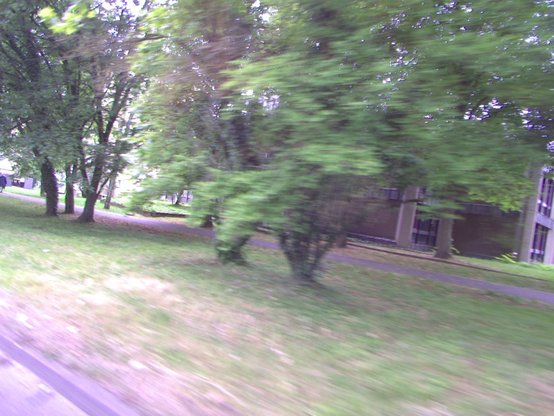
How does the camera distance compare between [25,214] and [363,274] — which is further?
[25,214]

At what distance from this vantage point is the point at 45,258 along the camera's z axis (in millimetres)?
6556

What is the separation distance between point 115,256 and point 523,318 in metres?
8.75

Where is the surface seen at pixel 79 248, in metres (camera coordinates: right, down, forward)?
(-4.80, 0.96, 8.31)

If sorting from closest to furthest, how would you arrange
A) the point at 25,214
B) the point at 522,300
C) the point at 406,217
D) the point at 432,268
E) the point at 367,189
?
the point at 367,189, the point at 522,300, the point at 432,268, the point at 25,214, the point at 406,217

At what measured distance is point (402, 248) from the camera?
2040cm

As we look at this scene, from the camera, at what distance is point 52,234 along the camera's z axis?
32.3 feet

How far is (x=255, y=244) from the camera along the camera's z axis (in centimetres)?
1436

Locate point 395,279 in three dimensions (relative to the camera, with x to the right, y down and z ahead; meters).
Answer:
(3.49, 2.03, 9.96)

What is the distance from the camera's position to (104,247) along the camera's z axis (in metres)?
8.97

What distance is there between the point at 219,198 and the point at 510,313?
6.65 metres

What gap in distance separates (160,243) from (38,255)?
4.87m

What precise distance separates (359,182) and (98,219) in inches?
654

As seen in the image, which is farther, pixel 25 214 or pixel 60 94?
pixel 25 214

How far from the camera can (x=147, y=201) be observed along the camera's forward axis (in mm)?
7180

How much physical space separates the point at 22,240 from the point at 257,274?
562 cm

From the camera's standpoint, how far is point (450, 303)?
24.8ft

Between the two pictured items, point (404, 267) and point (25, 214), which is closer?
point (404, 267)

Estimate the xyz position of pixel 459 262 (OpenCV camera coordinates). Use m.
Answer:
(8.50, 2.45, 15.80)

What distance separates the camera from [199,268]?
8.02 meters

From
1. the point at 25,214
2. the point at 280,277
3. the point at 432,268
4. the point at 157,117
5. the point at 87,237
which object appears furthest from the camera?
the point at 25,214

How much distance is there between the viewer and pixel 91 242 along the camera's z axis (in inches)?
370

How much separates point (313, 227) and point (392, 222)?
15970 mm
